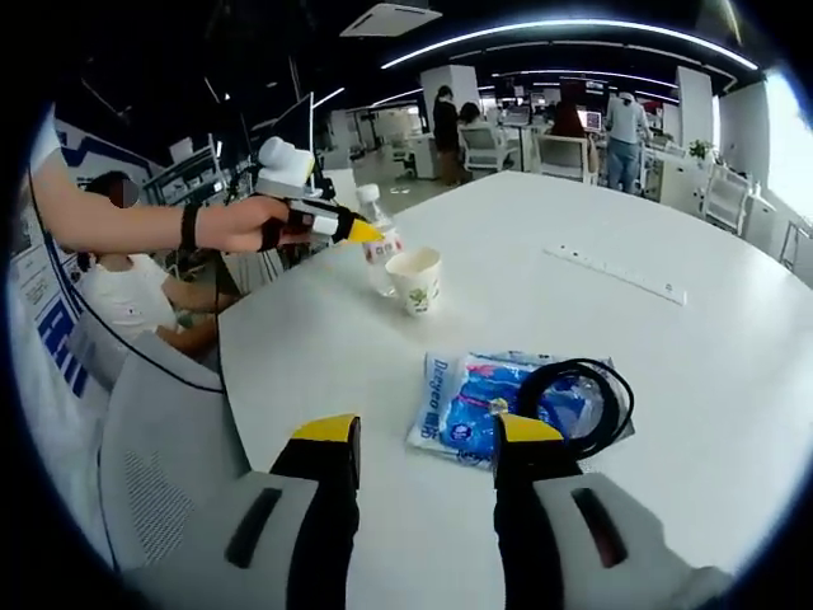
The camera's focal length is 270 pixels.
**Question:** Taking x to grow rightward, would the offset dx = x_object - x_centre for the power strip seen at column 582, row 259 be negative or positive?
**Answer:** positive

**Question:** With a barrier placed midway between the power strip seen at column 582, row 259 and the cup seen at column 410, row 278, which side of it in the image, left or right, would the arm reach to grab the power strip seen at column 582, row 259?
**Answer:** right

